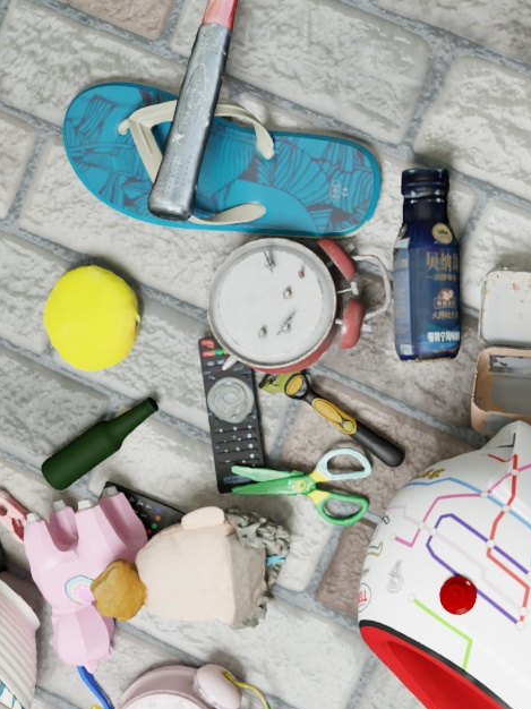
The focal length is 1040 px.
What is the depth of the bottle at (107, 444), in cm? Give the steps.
Edge pixels: (45, 480), (156, 400)
Physical size across the view ≈ 12.5 cm
Size in the image = √((156 - 45)² + (480 - 400)²) = 137 px
Distance from the camera = focal length · physical size / size in the image = 1040 · 12.5 / 137 = 94.9 cm
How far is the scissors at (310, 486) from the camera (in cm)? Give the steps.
Edge pixels: (231, 471), (372, 471)
Physical size across the view ≈ 12.4 cm
Size in the image = 372 - 231 = 141 px
Distance from the camera = focal length · physical size / size in the image = 1040 · 12.4 / 141 = 91.5 cm
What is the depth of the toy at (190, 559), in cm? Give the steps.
Edge pixels: (106, 567), (278, 577)
Physical size across the view ≈ 14.9 cm
Size in the image = √((278 - 106)² + (577 - 567)²) = 172 px
Distance from the camera = focal length · physical size / size in the image = 1040 · 14.9 / 172 = 90.1 cm
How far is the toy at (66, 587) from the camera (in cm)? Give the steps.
Edge pixels: (89, 500), (89, 670)
Physical size across the view ≈ 15.4 cm
Size in the image = 670 - 500 = 170 px
Distance from the camera = focal length · physical size / size in the image = 1040 · 15.4 / 170 = 94.2 cm
